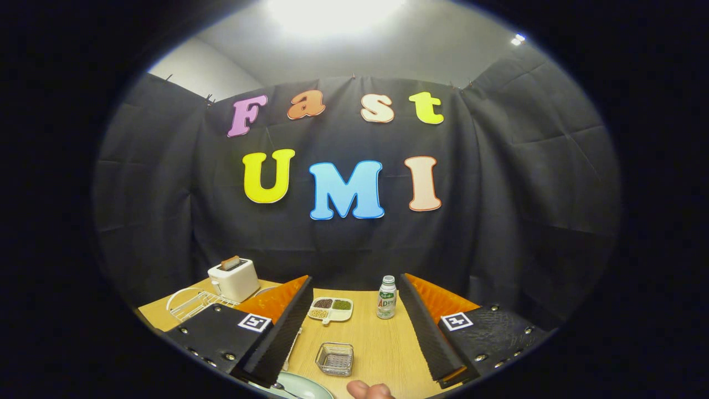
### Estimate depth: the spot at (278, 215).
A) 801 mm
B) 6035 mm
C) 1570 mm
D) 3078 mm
A

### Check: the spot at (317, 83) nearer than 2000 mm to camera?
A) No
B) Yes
B

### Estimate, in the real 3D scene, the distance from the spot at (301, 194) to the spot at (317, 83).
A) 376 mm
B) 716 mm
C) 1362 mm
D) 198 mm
B

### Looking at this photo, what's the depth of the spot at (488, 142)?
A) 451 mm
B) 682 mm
B

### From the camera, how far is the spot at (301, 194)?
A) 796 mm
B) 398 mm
A

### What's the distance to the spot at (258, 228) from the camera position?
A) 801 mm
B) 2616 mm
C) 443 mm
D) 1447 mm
A

